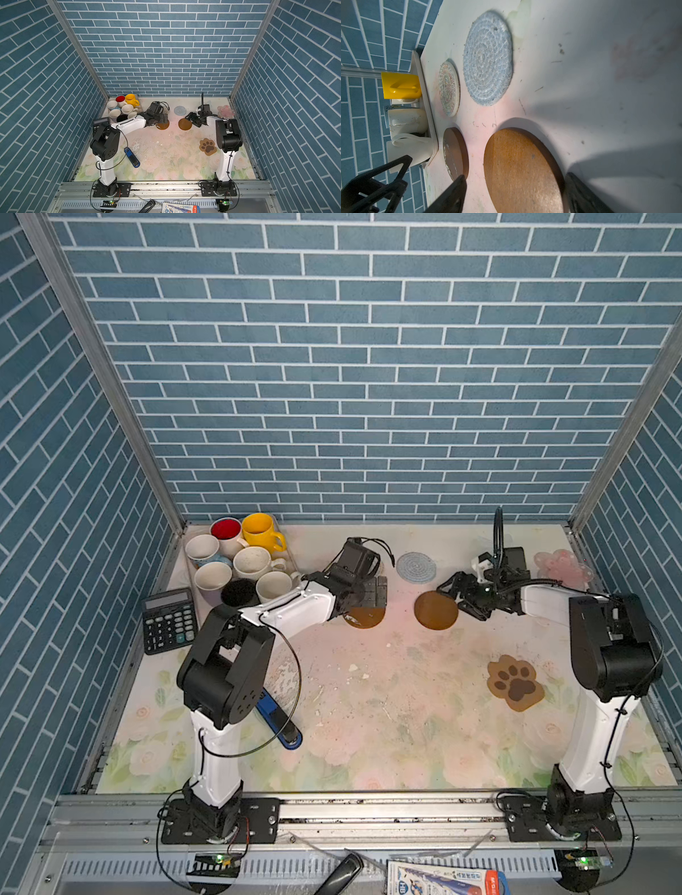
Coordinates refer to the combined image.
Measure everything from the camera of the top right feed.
estimated depth of the tray at 427,110:
37.5 cm
the surface at 517,39 depth from viewpoint:
12.2 cm
the surface at 595,61 observed depth:
7.9 cm
the surface at 616,49 camera range:
7.2 cm
